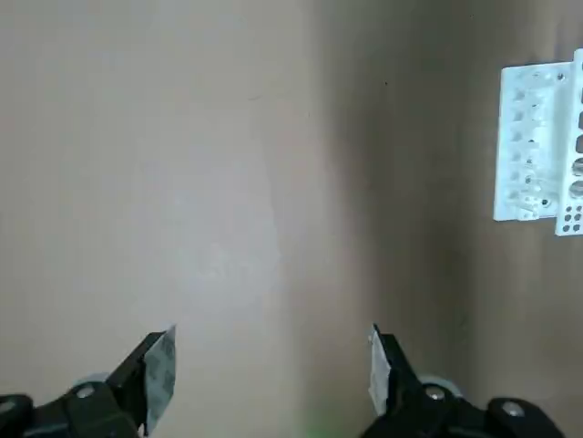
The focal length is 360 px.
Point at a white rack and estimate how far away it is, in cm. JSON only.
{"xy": [539, 161], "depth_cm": 50.6}
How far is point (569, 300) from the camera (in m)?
0.58
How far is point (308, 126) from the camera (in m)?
0.51
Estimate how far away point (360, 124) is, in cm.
51.2
